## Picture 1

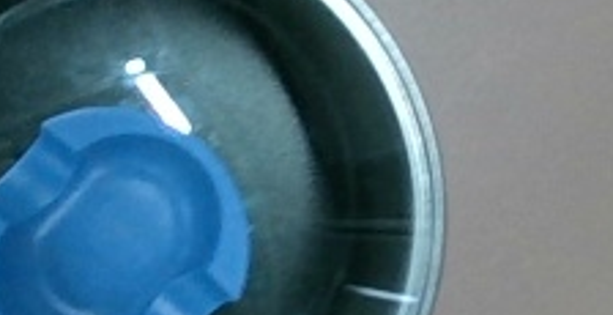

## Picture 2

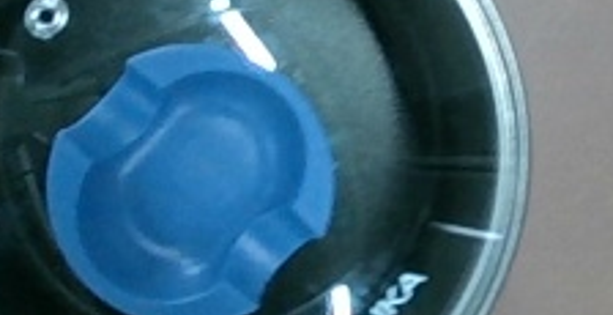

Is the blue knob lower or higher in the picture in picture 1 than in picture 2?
lower
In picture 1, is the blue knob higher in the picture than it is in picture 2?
no
